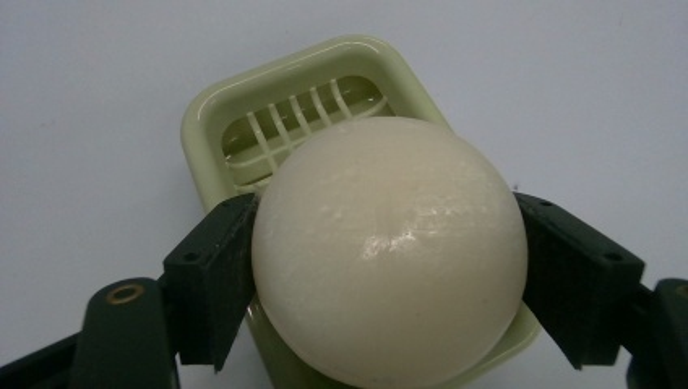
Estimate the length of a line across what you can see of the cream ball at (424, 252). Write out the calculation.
Actual size ≈ 6.2 cm
Edges: (252, 252), (526, 252)
Size in the image = 526 − 252 = 274 px
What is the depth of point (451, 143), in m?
0.083
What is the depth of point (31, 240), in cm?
13.8
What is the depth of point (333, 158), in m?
0.079
